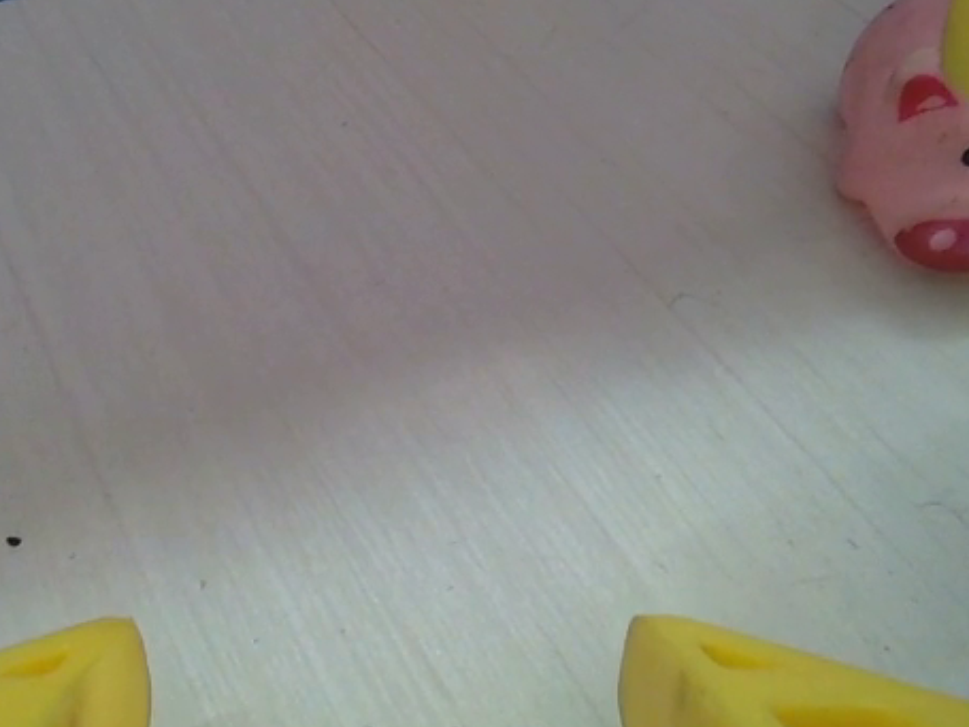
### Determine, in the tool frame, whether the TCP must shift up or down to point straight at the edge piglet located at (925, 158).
up

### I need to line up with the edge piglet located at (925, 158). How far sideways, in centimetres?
7.9cm to the right

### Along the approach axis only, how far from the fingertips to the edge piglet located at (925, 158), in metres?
~0.053m

